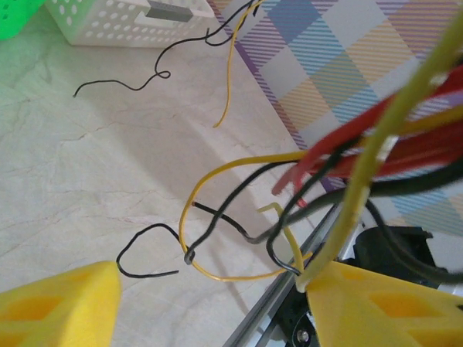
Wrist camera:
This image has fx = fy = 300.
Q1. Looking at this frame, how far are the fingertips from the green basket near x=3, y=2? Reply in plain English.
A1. The distance separating the green basket near x=3, y=2 from the fingertips is 25.5 cm.

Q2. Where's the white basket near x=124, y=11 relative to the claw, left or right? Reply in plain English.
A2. The side of the gripper that the white basket near x=124, y=11 is on is the left.

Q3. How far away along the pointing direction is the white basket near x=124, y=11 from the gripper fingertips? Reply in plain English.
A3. The approach-axis offset between the TCP and the white basket near x=124, y=11 is 28.4 cm.

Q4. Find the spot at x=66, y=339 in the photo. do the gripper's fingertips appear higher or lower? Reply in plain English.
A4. The gripper's fingertips are higher in the photo.

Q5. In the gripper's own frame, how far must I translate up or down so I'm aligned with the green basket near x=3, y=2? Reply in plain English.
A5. For the arm to point straight at the green basket near x=3, y=2, its up/down shift in the tool frame is 8.1 cm up.

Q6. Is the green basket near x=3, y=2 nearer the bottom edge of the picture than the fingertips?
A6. No.

